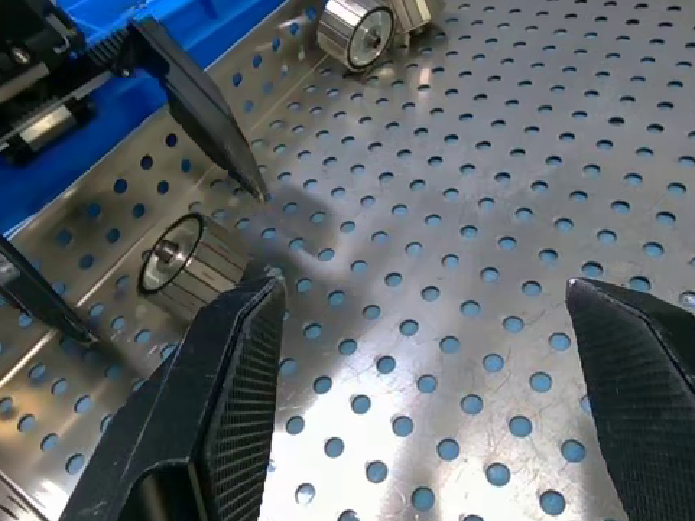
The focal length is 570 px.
### What is the depth value of pixel <328, 391>? Use inches. Round it.
~7 inches

### how far apart pixel <691, 49> and pixel <185, 116>
Use inches. Round it.
~9 inches

### Tell me how far it is between pixel <640, 511> and pixel <380, 94>. Use inches. Round it.
~9 inches

### Need to know the nearer one: pixel <249, 80> or pixel <640, 511>.
Pixel <640, 511>

### What's the spatial distance between pixel <328, 391> and pixel <249, 80>? Use inches. Round it.
~6 inches

